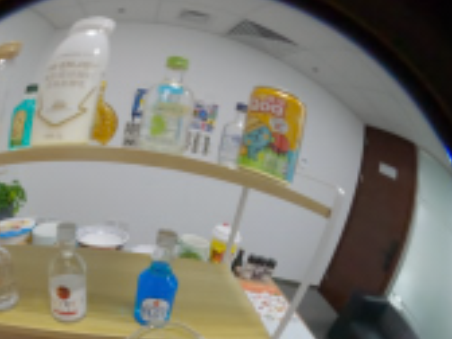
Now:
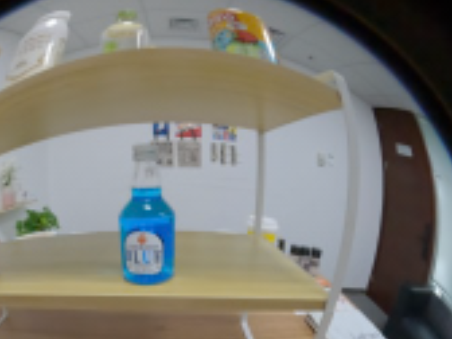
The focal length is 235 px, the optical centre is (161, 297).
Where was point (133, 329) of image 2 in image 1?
hidden
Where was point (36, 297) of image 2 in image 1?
[71, 333]
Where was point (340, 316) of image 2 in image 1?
[283, 326]
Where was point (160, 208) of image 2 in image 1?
[170, 282]
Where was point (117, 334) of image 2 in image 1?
hidden
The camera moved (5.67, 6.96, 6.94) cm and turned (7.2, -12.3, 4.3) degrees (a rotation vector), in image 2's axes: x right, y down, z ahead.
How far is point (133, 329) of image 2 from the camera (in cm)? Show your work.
Same point in image 1: hidden, so can't triangulate
Estimated depth ≈ 38.6 cm
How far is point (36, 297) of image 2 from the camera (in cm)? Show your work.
Same point in image 1: (71, 333)
Lens distortion: too large to triangulate
Estimated depth ≈ 15.9 cm
